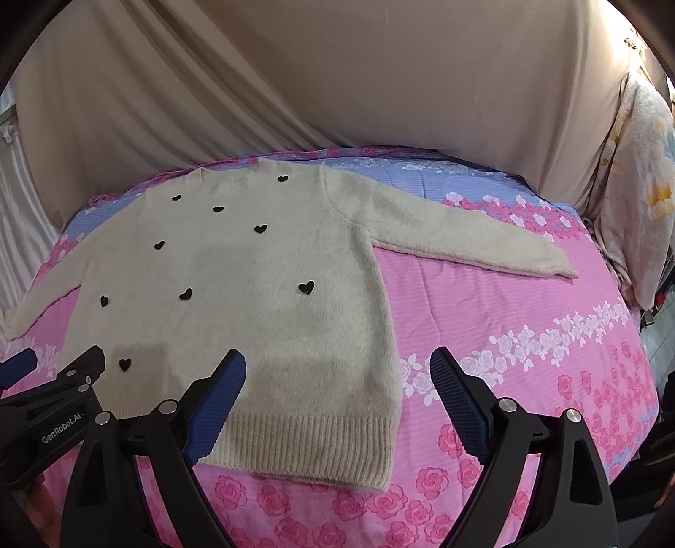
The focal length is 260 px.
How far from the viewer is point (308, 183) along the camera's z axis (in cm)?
45.3

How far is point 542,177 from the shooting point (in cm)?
46.3

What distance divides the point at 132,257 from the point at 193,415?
1.363 ft

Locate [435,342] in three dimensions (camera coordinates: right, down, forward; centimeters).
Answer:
(11.2, 6.8, 28.6)

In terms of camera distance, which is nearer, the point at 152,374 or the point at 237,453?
the point at 237,453

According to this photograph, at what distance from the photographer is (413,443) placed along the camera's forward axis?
216mm

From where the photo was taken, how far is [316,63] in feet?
1.128

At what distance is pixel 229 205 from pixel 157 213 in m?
0.161

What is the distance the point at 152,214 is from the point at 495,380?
2.038 feet

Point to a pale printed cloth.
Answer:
(637, 186)

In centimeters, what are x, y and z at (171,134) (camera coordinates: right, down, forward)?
(-40.4, -36.0, 45.6)

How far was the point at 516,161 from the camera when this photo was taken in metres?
0.487

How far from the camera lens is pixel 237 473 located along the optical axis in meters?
0.189

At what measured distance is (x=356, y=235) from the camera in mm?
368

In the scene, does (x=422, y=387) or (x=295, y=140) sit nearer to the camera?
(x=422, y=387)

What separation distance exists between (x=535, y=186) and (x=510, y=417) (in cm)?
68.2

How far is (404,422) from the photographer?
0.755 ft
